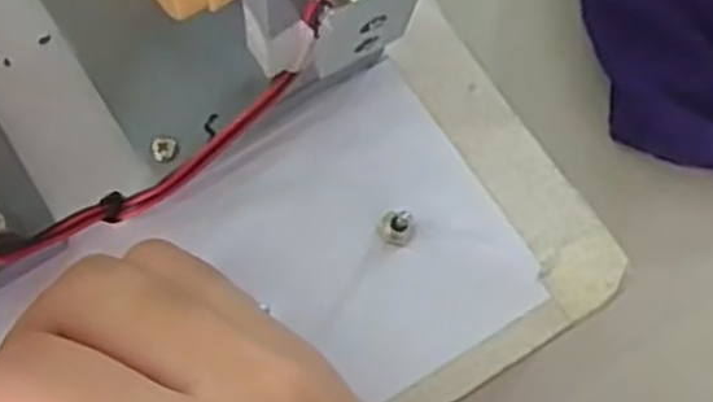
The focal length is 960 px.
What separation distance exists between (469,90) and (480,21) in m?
0.082

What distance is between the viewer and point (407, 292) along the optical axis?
0.245 m

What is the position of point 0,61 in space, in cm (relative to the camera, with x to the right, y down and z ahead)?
(-9.5, -3.7, 24.8)

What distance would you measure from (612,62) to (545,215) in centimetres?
9.3

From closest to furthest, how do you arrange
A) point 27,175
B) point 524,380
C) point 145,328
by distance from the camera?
point 145,328
point 27,175
point 524,380

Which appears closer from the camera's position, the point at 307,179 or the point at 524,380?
the point at 307,179

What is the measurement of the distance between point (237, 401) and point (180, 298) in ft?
0.087

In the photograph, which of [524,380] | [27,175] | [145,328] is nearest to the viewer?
[145,328]

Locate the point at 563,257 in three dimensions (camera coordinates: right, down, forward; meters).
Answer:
(0.051, 0.014, 0.249)

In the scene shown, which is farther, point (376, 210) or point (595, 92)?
point (595, 92)

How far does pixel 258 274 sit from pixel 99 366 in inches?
2.78

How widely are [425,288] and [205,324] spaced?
75 millimetres

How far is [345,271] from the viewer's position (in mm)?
243

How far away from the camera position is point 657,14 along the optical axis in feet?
1.013

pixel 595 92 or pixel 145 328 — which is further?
pixel 595 92

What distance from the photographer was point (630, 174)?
331 mm

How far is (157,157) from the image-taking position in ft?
0.775

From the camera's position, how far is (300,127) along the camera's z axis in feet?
0.817

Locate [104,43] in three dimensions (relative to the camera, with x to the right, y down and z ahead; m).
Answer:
(-0.066, -0.041, 0.245)

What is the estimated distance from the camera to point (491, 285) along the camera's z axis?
247 millimetres

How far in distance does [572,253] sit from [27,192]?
137 mm

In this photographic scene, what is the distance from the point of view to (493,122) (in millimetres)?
258

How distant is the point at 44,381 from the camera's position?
177mm
